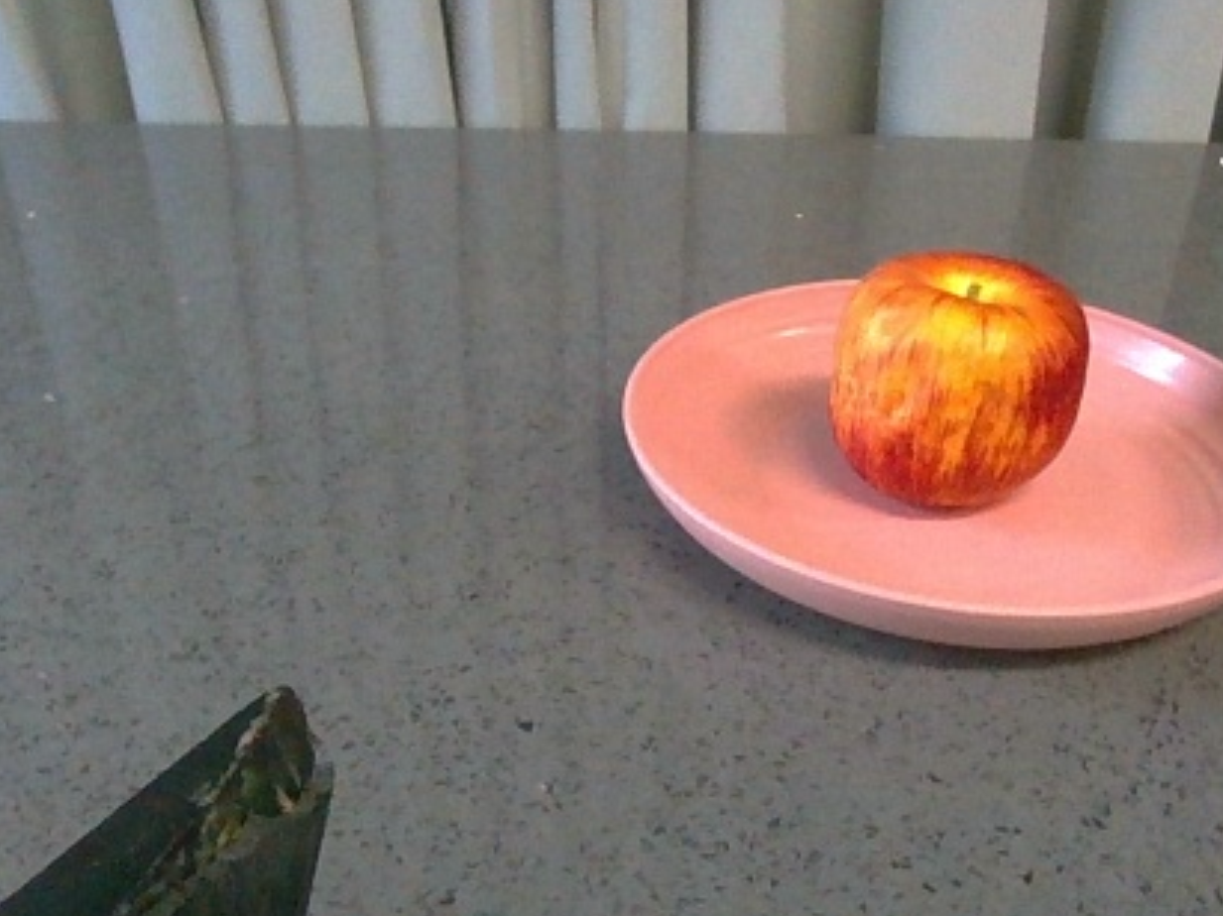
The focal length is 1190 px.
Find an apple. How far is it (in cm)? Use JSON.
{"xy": [959, 376], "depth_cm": 30.3}
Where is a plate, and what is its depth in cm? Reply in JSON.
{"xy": [1176, 495], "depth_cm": 34.8}
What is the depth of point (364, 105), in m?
0.719
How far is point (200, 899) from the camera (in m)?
0.078
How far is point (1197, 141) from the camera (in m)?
0.726
